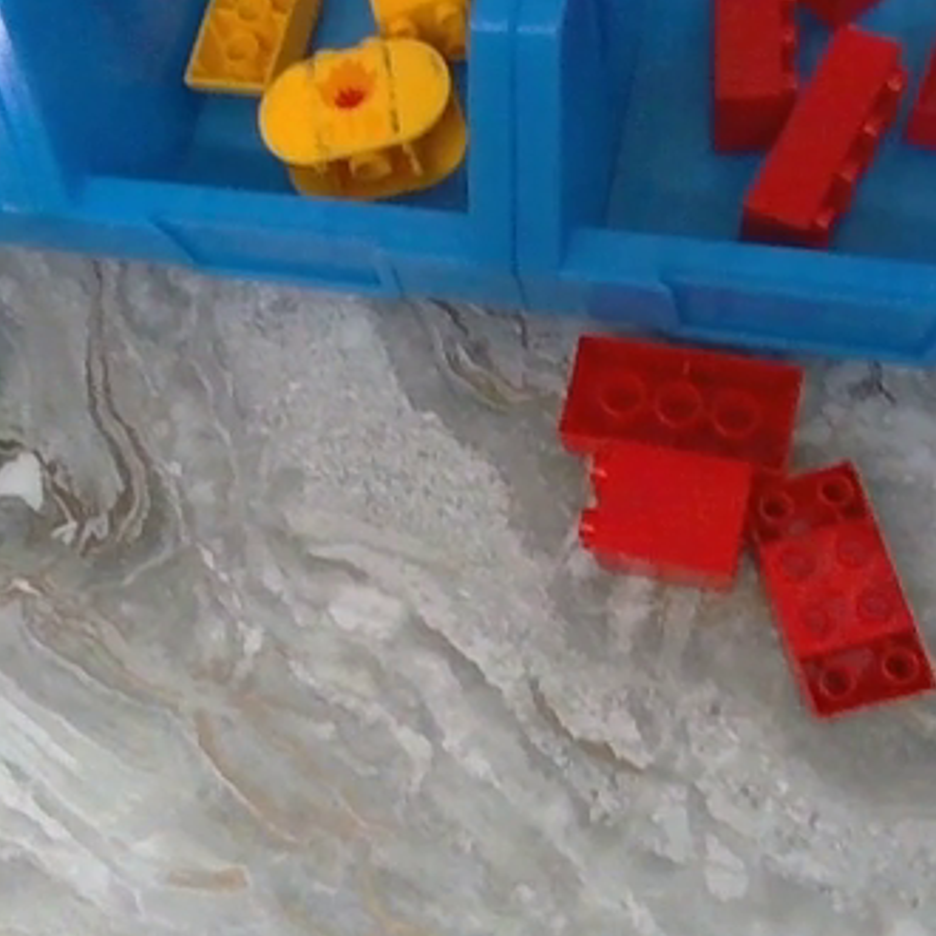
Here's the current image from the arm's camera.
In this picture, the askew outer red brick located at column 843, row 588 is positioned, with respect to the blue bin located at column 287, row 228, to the right.
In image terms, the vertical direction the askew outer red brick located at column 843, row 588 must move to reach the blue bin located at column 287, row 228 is up.
